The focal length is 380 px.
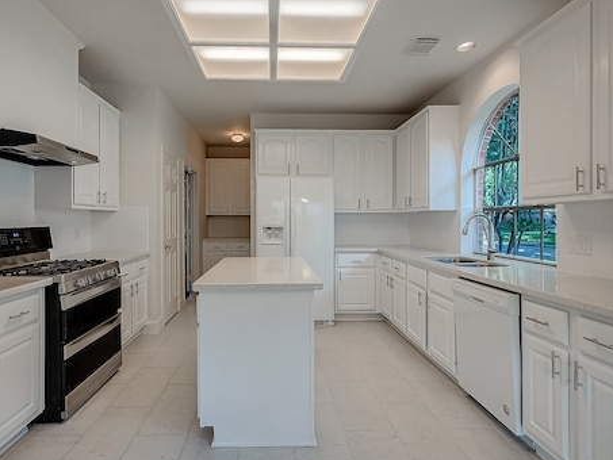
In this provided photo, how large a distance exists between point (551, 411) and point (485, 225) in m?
1.98

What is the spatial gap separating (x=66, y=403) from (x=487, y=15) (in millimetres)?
3729

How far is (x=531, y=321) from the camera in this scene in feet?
6.67

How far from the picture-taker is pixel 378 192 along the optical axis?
193 inches

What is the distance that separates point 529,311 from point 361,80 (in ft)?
9.07

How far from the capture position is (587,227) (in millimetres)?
2405

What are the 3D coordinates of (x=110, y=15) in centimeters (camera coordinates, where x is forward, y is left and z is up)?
(254, 137, 149)

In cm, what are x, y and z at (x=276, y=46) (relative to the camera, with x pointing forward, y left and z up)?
(266, 22, 129)

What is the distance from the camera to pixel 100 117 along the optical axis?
11.3 feet

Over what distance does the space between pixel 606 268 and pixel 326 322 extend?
282 cm

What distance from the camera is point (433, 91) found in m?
4.41

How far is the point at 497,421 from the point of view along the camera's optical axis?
244 cm

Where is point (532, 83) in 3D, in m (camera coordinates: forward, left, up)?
(2.35, -1.33, 0.87)

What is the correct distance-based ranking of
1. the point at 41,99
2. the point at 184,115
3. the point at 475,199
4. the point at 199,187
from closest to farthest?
1. the point at 41,99
2. the point at 475,199
3. the point at 184,115
4. the point at 199,187

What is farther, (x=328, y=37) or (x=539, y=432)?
(x=328, y=37)

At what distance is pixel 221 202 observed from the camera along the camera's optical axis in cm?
707

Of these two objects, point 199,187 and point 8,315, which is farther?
point 199,187

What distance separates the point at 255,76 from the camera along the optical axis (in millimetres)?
3353

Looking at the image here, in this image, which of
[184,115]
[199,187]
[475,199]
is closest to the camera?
[475,199]

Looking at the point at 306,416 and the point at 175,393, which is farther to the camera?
the point at 175,393

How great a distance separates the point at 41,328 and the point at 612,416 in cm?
277

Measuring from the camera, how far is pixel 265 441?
6.84ft

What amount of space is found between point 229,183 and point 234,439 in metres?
5.49
